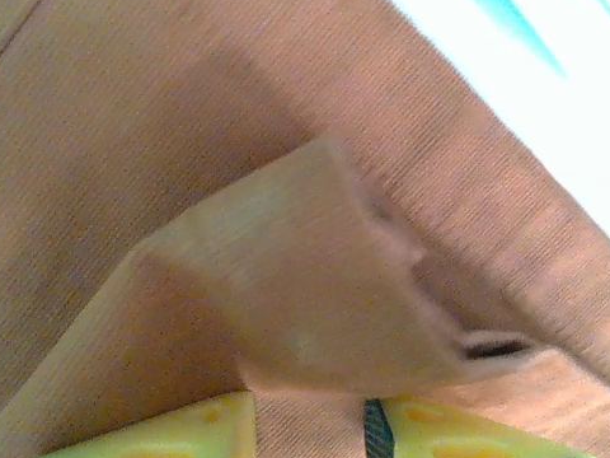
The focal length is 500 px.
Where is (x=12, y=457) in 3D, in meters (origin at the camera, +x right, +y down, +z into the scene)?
(-0.047, 0.037, 0.080)

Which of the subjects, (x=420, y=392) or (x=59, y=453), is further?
(x=420, y=392)

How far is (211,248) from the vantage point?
0.08 meters

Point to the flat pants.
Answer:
[95,103]

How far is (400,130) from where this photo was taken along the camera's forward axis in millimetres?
92

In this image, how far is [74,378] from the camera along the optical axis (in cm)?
7.9

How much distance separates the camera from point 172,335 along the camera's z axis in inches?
3.28

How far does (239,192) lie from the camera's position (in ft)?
0.28

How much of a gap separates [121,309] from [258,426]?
35 mm

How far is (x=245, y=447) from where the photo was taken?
0.08 meters

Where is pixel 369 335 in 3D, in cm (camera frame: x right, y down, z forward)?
(1.2, 1.9, 9.1)

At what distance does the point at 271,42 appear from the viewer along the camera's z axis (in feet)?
0.28

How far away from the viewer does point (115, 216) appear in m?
0.09

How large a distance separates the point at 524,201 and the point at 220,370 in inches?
2.62

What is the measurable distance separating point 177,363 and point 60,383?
1.8cm

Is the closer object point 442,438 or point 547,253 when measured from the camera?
point 442,438

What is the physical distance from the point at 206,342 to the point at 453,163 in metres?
0.06
